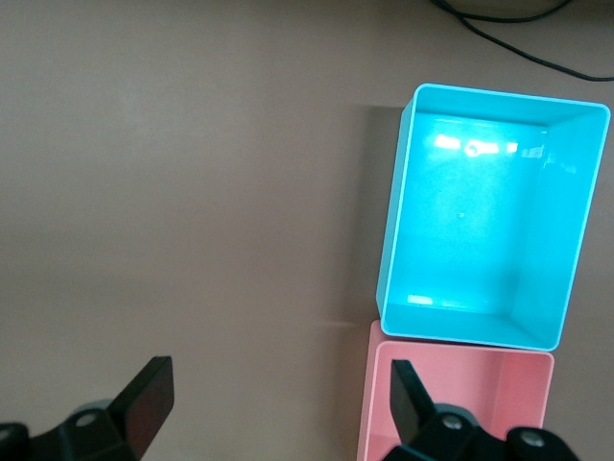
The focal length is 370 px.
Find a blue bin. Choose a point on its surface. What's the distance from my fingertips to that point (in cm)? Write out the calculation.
Where the fingertips would meet: pixel (284, 367), depth: about 16.4 cm
Blue bin: pixel (495, 168), depth: about 56.4 cm
Ahead = object depth - fingertip depth = 56.4 - 16.4 = 40.0 cm
Right of the fingertips: about 29.5 cm
Down from the fingertips: about -15.7 cm
Straight-line distance = sqrt(ahead^2 + right^2 + down^2) = sqrt(40.0^2 + 29.5^2 + (-15.7)^2) = 52.1 cm
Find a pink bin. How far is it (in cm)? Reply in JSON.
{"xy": [502, 384], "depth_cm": 60.5}
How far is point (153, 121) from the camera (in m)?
0.553
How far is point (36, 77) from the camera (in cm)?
54.4
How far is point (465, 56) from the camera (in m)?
0.539
